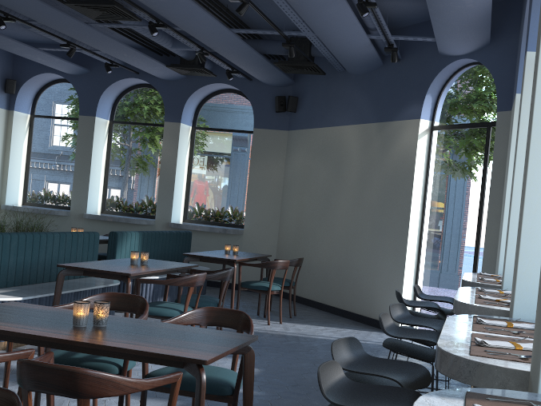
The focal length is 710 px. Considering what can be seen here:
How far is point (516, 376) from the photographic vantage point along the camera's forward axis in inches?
82.7

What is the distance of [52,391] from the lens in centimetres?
257

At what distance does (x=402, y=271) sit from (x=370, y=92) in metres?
2.56

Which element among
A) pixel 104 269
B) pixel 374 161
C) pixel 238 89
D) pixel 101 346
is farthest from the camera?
pixel 238 89

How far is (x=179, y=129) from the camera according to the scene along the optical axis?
12140 millimetres

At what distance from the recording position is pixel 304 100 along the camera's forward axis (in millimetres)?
11215

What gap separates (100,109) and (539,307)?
11.5 meters

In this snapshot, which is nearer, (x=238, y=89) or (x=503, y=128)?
(x=503, y=128)

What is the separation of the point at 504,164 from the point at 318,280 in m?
3.83

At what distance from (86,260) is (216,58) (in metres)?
3.80

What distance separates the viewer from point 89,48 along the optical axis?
1137 centimetres

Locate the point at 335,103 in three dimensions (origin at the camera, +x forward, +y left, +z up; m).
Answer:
(10.40, -0.95, 1.46)

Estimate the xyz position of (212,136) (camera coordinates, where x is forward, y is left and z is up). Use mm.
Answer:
(12500, 1007, 1160)

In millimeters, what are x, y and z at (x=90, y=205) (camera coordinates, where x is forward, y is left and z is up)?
(12704, 3137, -53)

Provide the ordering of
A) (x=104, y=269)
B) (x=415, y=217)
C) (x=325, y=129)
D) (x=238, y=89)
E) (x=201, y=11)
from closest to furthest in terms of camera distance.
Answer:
(x=104, y=269), (x=201, y=11), (x=415, y=217), (x=325, y=129), (x=238, y=89)

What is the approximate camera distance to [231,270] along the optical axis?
684 cm

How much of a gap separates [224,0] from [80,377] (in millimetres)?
7061

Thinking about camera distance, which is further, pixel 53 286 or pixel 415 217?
pixel 415 217

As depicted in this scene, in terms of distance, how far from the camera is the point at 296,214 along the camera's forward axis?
11100mm

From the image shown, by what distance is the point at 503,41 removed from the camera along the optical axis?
7527 mm

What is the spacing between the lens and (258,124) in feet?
38.5

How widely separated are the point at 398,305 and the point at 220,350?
6.31 feet

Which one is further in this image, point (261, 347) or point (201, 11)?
point (201, 11)
